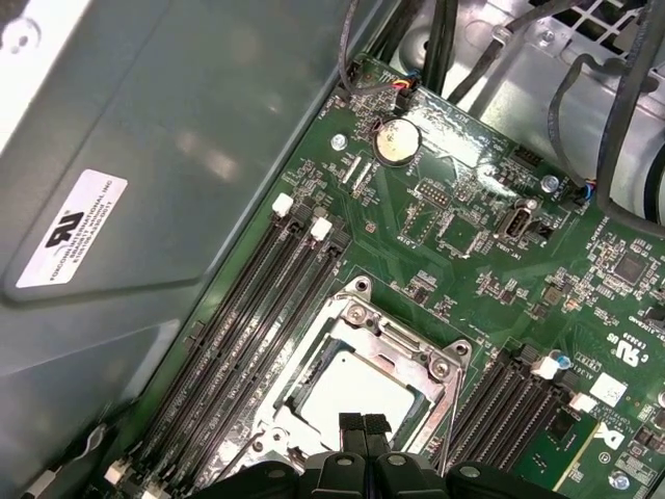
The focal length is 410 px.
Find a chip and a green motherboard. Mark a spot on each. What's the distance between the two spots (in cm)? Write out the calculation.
Chip: at (629, 269), depth ~ 18.8 cm
Green motherboard: at (564, 285), depth ~ 19.0 cm
Gap in the image plane ~ 3.0 cm
Depth gap = 19.0 - 18.8 = 0.2 cm
Total distance = sqrt(gap in the image plane**2 + depth gap**2) = sqrt(3.0**2 + 0.2**2) = 3.0 cm
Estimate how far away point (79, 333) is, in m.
0.122
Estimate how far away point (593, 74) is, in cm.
20.2
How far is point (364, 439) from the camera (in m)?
0.127
